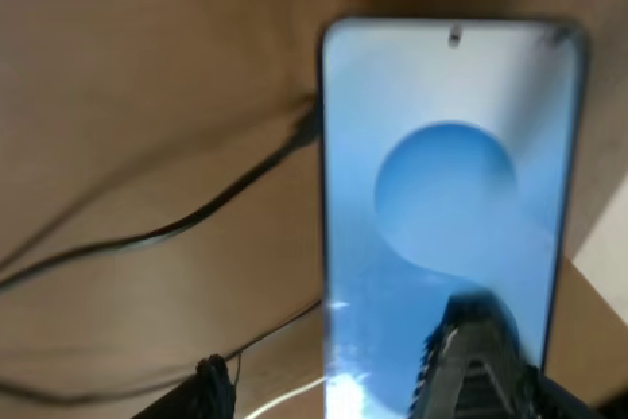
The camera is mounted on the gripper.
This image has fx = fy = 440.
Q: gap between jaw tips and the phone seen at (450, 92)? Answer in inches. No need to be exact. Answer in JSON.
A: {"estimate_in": 3}
